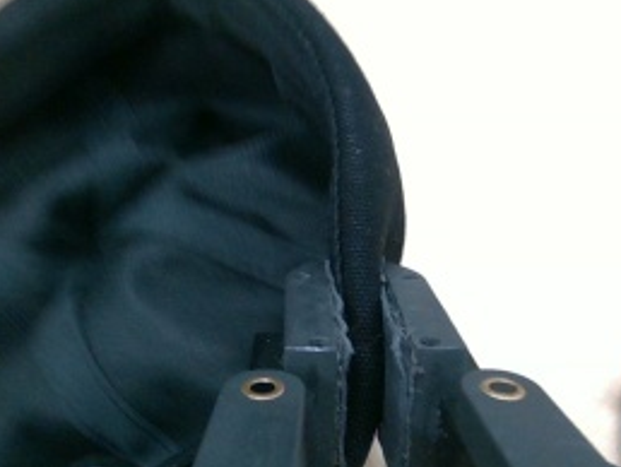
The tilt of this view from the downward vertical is 38 deg.
